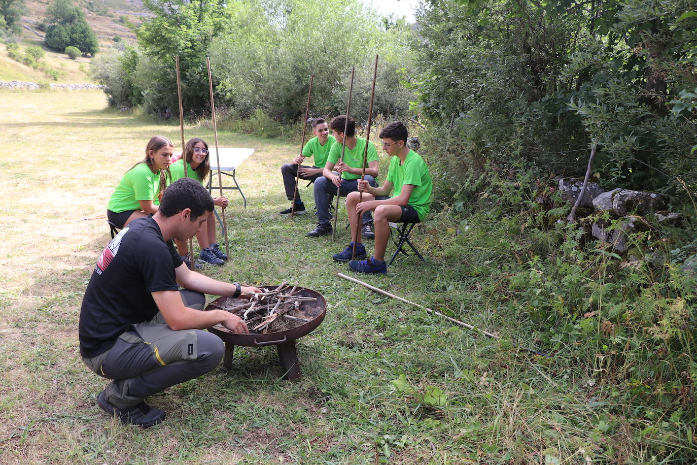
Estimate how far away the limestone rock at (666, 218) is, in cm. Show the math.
Edges: (654, 215), (682, 215)
Real size: about 21.0 cm
Size in the image = 682 - 654 = 28 px
Focal length: about 450 px
Depth = focal length * real size / size in the image = 450 * 21.0 / 28 = 337.5 cm
